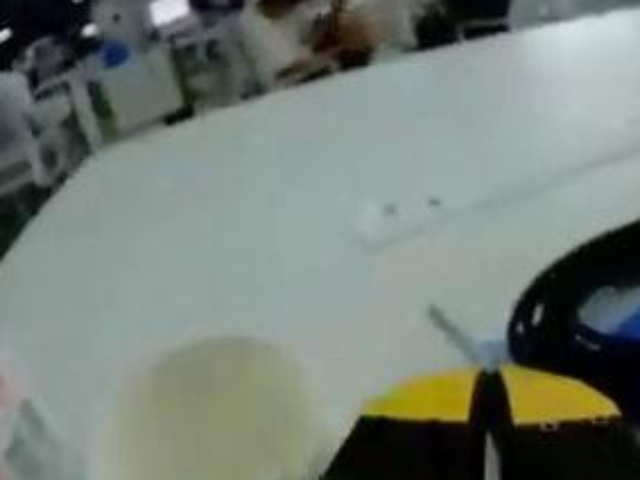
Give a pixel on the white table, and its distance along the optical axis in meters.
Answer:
[489, 143], 0.394 meters

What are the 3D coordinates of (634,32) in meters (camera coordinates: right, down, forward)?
(0.516, -0.349, 0.627)

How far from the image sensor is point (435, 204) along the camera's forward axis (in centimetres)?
33.1

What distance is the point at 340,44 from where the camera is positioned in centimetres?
209.6

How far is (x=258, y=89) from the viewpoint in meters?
2.287

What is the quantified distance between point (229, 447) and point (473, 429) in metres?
0.060

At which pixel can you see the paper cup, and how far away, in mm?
[206,431], 119 mm

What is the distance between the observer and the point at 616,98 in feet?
1.313

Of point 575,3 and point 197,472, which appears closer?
point 197,472

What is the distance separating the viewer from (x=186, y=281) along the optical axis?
0.344 meters

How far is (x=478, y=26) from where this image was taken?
2.201m

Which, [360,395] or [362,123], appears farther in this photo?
[362,123]

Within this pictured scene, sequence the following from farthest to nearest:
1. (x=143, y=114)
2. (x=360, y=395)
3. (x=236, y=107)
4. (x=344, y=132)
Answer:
(x=143, y=114) > (x=236, y=107) > (x=344, y=132) > (x=360, y=395)

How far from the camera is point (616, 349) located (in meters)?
0.122

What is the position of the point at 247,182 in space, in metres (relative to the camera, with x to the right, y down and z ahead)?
(-0.075, -0.055, 0.483)

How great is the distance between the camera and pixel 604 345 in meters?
0.124

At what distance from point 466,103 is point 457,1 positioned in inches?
79.64

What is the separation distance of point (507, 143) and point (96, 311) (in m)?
0.371

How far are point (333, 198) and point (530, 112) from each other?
0.218m
